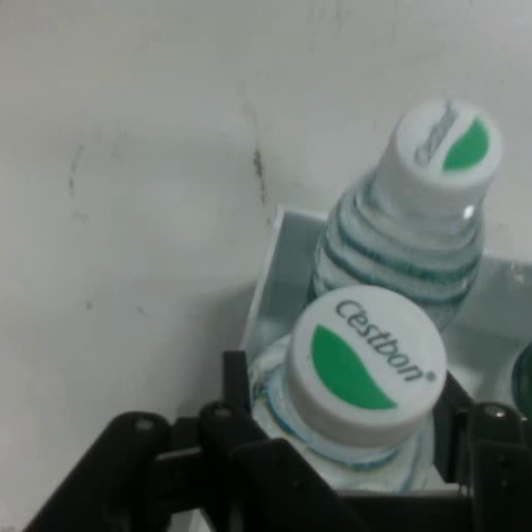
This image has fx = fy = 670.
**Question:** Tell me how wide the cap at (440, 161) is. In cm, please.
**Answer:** The cap at (440, 161): about 3.1 cm.

